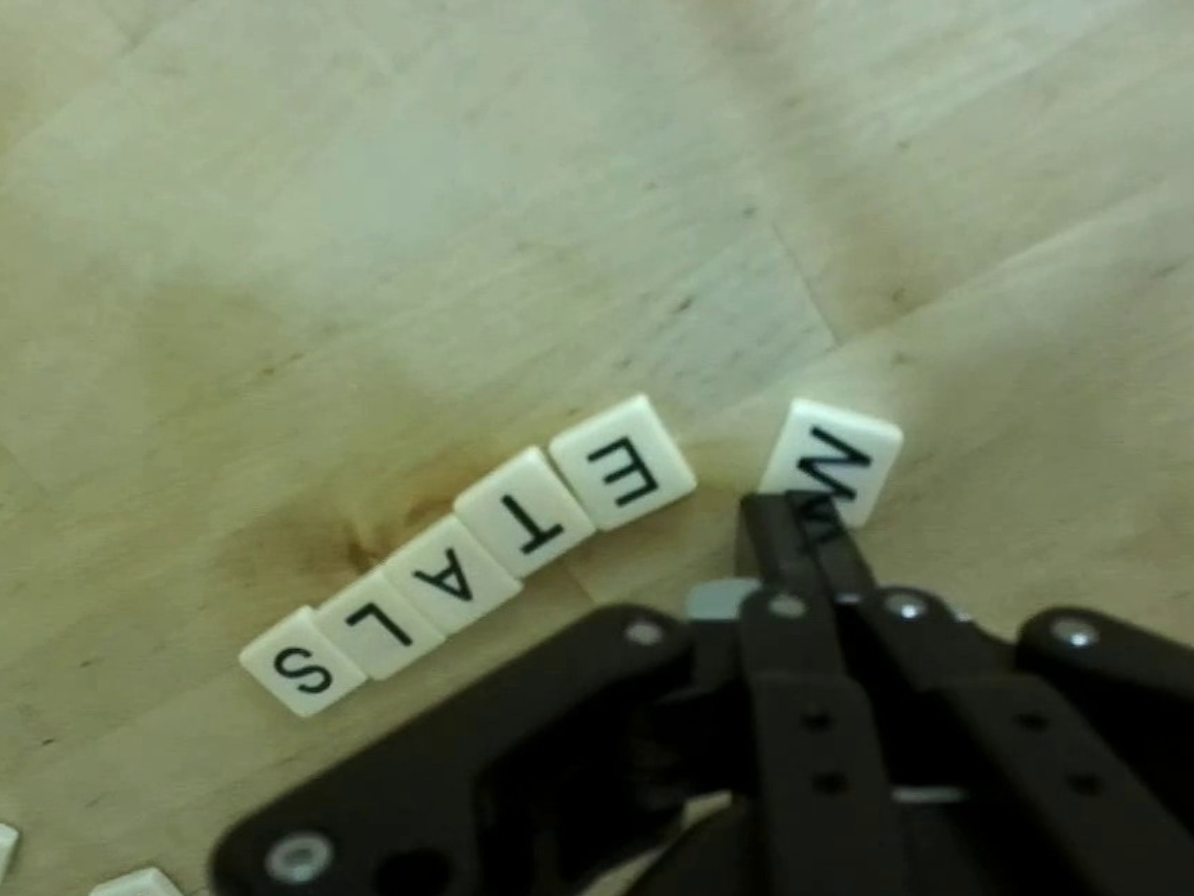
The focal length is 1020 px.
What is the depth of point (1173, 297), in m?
0.153
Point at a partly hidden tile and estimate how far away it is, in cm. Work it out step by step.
Position in the image: (293, 660)
Edge pixels: (269, 628), (332, 704)
Span in the image = sqrt((332 - 269)**2 + (704 - 628)**2) = 99 px
True span ~ 2.0 cm
Depth = focal length * true span / span in the image = 1020 * 2.0 / 99 = 20.6 cm
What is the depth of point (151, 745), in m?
0.214
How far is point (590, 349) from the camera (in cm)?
16.5
